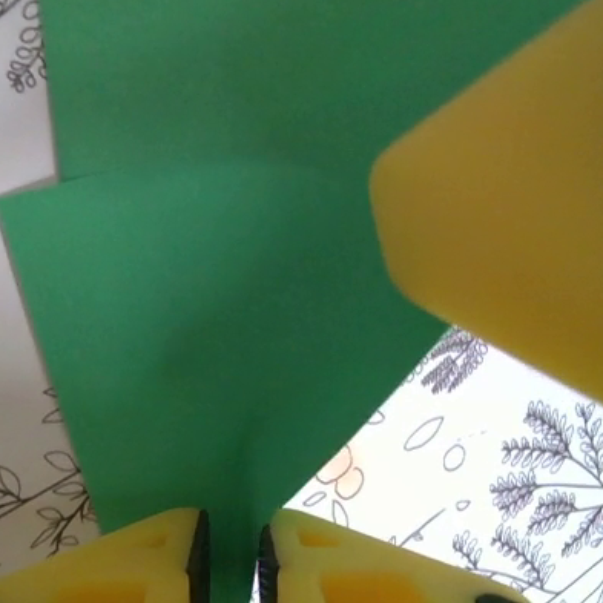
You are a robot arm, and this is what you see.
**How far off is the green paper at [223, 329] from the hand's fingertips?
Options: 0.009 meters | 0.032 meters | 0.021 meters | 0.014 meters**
0.032 meters

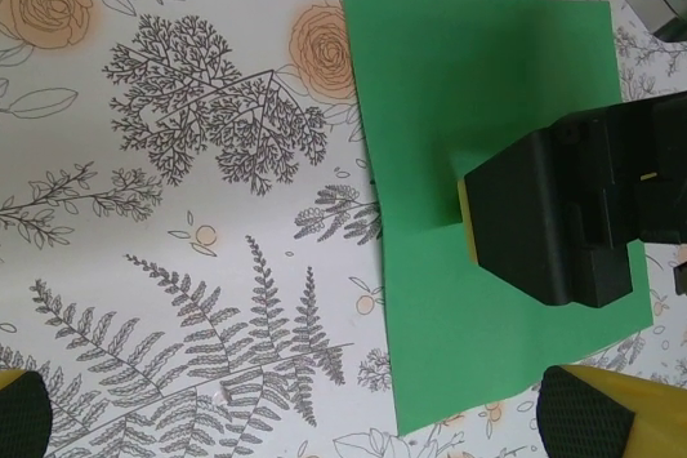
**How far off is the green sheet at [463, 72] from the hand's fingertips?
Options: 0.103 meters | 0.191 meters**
0.191 meters

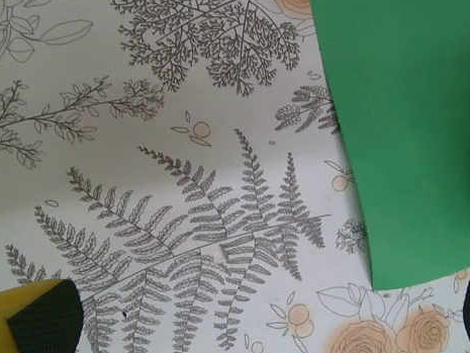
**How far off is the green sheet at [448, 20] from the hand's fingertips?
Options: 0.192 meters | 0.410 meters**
0.192 meters

